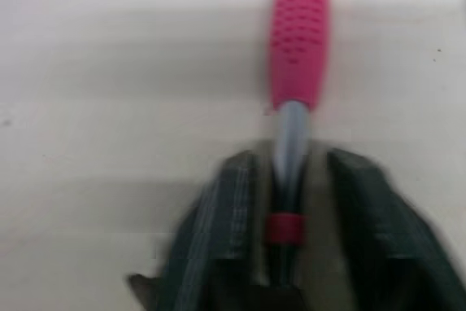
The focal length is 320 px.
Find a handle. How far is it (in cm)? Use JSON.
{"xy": [301, 15], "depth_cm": 11.2}
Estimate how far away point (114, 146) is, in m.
0.114
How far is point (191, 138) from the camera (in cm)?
11.2
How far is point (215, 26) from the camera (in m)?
0.134
